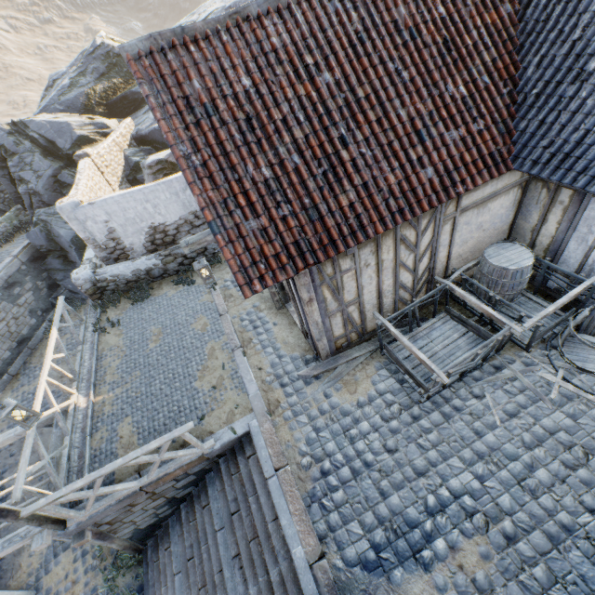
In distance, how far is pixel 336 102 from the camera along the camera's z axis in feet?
16.5

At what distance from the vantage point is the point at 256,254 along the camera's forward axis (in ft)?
15.4

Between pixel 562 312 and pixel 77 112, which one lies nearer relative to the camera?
pixel 562 312

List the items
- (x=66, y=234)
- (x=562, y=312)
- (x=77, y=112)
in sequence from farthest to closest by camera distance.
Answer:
(x=77, y=112)
(x=66, y=234)
(x=562, y=312)

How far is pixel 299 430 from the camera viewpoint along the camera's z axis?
19.7 feet

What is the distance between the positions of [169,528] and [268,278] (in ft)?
23.0

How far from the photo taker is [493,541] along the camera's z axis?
432 centimetres

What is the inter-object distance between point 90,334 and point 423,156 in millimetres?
10448

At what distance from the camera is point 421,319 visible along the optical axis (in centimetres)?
717

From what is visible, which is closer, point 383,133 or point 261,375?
point 383,133

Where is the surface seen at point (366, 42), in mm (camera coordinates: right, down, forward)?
(1200, -4420, 5152)

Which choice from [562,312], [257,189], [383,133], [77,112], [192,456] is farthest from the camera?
[77,112]

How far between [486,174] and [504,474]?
16.8ft

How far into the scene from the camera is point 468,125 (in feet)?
17.5

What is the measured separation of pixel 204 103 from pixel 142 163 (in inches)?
476

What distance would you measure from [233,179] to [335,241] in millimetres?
1885

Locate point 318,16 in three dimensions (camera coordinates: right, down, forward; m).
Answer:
(0.36, -4.78, 5.06)

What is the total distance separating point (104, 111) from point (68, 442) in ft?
68.2

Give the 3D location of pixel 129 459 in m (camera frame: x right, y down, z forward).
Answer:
(-2.92, 2.82, 5.18)

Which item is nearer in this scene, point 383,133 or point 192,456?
point 383,133

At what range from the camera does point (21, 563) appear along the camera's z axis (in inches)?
334

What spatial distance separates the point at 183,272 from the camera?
10586 mm

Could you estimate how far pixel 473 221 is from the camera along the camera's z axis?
6.15 m
